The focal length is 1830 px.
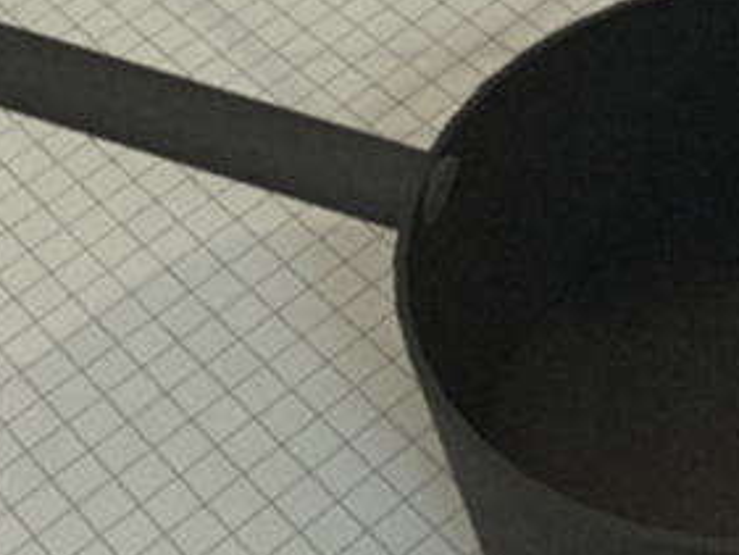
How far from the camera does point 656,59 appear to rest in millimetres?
480

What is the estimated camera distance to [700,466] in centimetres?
48.1

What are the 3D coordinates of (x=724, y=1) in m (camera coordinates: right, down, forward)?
(0.092, -0.072, 0.467)

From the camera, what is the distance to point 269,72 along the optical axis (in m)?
0.618

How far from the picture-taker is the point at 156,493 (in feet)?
1.703

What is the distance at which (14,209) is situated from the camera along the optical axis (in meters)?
0.602

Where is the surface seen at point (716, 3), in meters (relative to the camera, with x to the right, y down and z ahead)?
(0.090, -0.071, 0.468)

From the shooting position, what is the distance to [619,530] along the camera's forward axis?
0.370 meters

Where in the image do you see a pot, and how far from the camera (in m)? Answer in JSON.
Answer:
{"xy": [695, 293], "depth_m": 0.517}

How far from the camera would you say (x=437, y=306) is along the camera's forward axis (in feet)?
1.498

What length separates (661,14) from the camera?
46.9 centimetres
